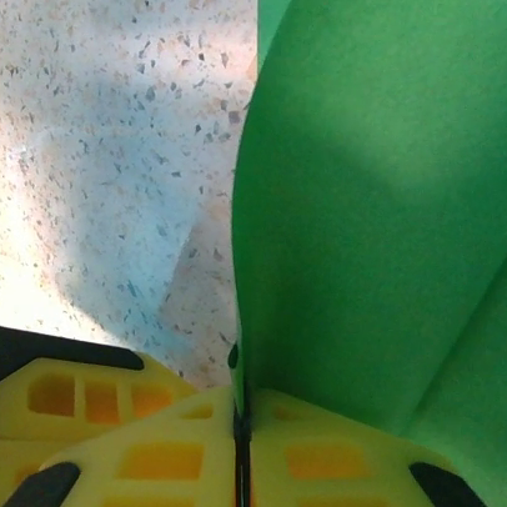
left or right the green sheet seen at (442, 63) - Right
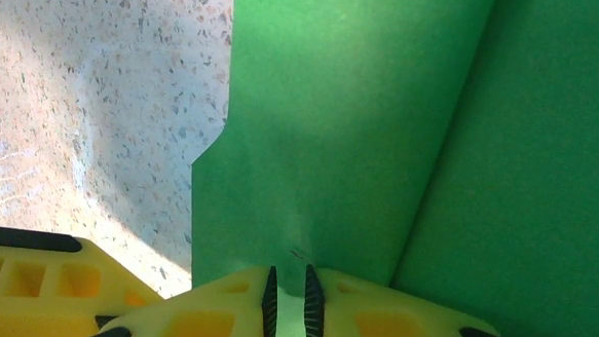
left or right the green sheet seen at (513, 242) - Right
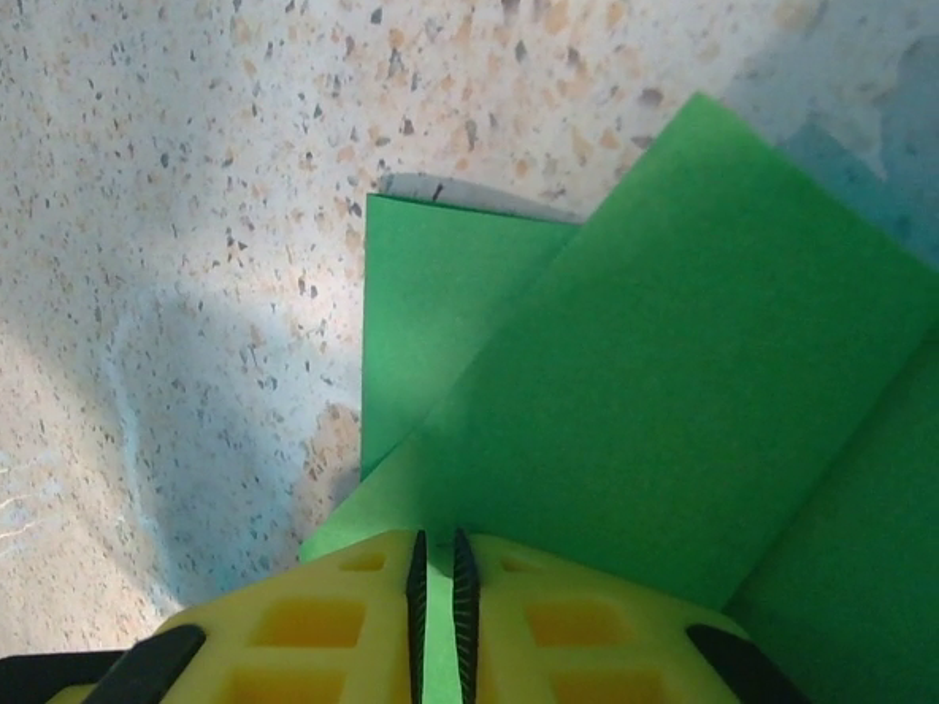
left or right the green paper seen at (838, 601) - Right
